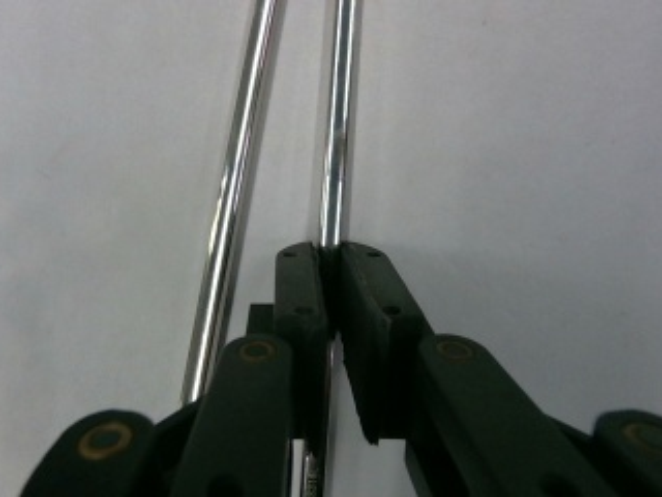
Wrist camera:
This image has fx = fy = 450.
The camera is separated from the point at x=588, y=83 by 4.0 inches.
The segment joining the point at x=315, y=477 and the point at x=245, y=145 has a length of 3.1 inches.
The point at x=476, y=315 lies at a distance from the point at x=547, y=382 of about 0.9 inches.
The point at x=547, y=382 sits 4.4 inches from the camera.
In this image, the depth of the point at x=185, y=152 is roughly 4.2 inches.
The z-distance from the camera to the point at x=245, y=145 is 4.1 inches.
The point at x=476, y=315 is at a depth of 4.3 inches.
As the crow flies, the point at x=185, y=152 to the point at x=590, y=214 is 3.7 inches.
